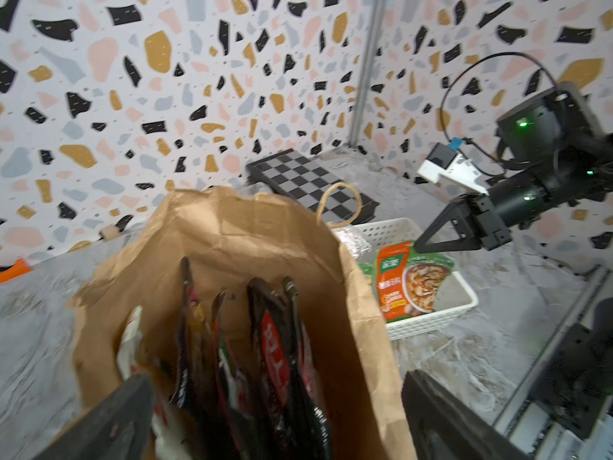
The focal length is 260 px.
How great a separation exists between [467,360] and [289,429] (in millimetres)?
400

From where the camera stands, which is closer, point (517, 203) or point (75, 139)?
point (517, 203)

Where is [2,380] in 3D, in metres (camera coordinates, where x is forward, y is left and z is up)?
(0.346, 0.479, -0.221)

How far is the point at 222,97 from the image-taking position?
2.048 feet

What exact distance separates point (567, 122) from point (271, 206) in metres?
0.334

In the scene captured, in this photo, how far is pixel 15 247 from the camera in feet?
1.545

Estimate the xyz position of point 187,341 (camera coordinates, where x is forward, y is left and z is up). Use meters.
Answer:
(0.217, 0.107, -0.094)

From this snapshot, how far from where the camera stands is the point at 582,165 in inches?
13.11

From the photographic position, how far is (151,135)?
556mm

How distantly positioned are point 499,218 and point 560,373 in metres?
0.295

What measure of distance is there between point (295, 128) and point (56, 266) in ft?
2.315

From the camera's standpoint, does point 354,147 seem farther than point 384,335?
Yes

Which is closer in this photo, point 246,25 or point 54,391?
point 54,391

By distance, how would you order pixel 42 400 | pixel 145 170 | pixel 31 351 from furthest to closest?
pixel 145 170
pixel 31 351
pixel 42 400

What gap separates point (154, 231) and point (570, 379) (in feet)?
2.050

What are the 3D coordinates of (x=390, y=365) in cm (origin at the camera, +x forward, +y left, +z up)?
(16.4, -5.1, -7.9)

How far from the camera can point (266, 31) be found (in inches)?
24.38

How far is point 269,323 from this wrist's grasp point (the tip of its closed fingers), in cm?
14.6

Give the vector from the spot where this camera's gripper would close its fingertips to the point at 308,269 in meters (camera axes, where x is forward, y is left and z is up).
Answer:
(0.179, -0.011, 0.014)

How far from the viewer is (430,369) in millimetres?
441

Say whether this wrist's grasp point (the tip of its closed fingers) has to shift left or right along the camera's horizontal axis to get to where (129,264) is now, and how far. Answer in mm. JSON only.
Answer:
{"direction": "left", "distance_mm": 136}

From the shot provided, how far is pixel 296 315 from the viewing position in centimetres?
20.6

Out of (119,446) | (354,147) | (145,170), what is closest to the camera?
(119,446)

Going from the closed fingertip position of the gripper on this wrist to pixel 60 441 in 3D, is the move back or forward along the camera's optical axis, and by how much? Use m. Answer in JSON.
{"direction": "back", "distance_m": 0.039}

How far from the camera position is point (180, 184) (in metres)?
0.660

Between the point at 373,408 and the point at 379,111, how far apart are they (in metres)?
0.915

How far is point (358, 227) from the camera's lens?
0.541 meters
